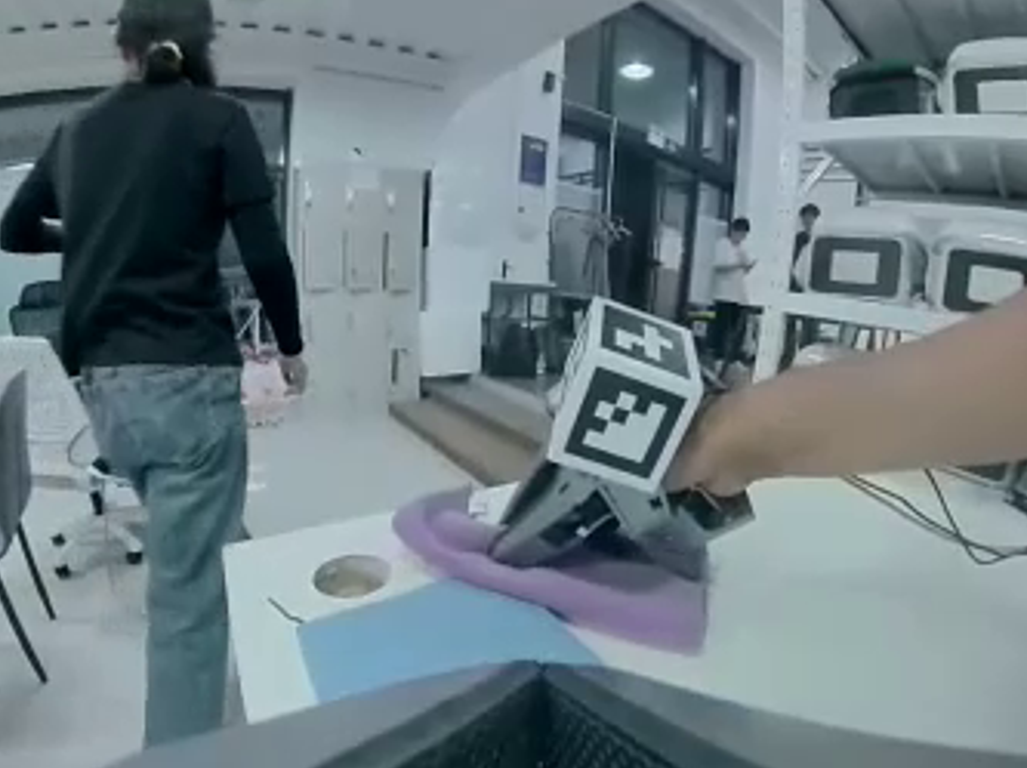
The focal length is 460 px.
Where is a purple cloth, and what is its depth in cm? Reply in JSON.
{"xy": [621, 599], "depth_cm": 31.1}
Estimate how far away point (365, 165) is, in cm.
288.8
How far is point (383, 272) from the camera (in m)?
3.216
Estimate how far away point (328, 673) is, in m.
0.232
